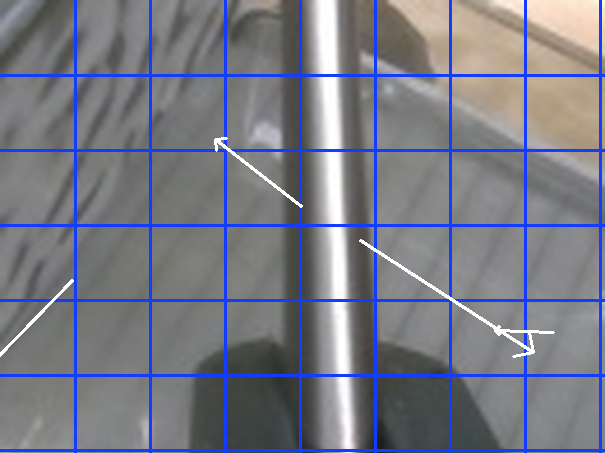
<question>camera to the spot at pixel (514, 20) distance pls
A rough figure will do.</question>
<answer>~23 centimeters</answer>
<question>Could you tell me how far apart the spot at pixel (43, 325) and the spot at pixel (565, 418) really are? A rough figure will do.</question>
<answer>~11 centimeters</answer>
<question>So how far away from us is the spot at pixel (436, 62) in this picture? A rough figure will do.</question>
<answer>~25 centimeters</answer>
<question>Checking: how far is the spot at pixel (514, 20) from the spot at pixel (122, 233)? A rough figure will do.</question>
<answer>~10 centimeters</answer>
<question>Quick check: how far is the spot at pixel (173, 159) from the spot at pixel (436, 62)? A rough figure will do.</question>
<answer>~7 centimeters</answer>
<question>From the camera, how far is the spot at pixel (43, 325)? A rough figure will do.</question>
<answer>~20 centimeters</answer>
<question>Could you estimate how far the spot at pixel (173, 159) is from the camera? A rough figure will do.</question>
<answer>~23 centimeters</answer>
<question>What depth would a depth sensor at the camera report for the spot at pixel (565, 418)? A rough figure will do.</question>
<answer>~21 centimeters</answer>
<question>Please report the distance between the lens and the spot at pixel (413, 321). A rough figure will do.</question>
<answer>~22 centimeters</answer>
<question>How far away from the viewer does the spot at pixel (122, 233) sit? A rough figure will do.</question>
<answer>~22 centimeters</answer>
